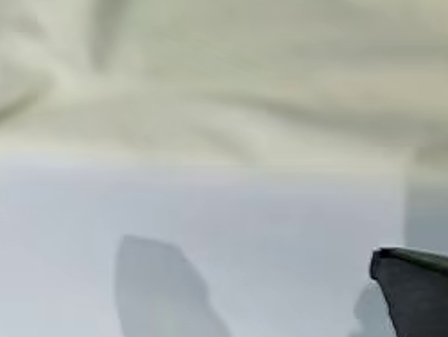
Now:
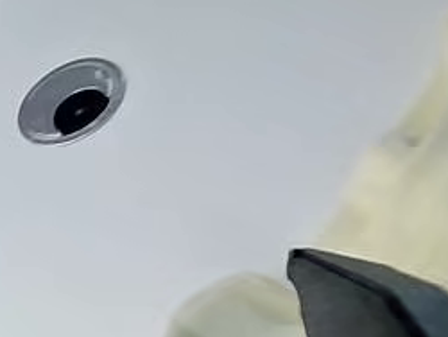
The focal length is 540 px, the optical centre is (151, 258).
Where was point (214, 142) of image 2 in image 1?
out of view
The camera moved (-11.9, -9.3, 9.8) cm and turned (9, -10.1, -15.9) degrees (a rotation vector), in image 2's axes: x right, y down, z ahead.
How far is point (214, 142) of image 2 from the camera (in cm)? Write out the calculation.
In image 1: out of view, so can't triangulate
Depth by eye ≈ 24.2 cm
